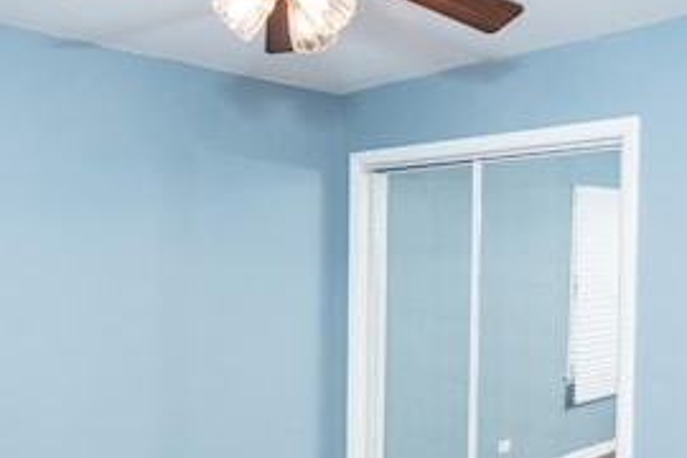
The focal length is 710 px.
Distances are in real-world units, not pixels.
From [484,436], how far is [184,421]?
1.44 m

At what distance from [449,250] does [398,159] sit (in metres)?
0.54

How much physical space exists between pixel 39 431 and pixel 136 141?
4.22 feet

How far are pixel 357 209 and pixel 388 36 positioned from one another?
118 centimetres

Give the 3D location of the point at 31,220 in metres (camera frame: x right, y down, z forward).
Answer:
(-1.24, -0.02, 2.99)

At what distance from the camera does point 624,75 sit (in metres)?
2.69

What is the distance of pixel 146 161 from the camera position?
3.29 m

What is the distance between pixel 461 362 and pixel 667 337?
1156 mm

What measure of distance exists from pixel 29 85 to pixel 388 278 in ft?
6.26

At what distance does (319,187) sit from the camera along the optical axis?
3.90 meters

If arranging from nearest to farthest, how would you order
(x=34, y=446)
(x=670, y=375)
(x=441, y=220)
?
(x=670, y=375) → (x=34, y=446) → (x=441, y=220)

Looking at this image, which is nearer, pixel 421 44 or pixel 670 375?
pixel 670 375

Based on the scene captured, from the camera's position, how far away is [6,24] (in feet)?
9.62

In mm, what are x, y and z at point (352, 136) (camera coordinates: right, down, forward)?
(69, -499, 3933)

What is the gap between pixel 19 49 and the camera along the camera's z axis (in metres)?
2.98

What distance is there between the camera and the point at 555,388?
3.23 metres

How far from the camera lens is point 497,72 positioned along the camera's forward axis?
3.17 m

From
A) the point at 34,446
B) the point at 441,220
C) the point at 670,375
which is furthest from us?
the point at 441,220

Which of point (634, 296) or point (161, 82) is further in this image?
point (161, 82)

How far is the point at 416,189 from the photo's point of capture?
3.72 metres

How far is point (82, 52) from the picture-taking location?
3129mm

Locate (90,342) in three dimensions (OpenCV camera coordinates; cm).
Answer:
(-106, 49, 311)

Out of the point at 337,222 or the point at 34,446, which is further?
the point at 337,222
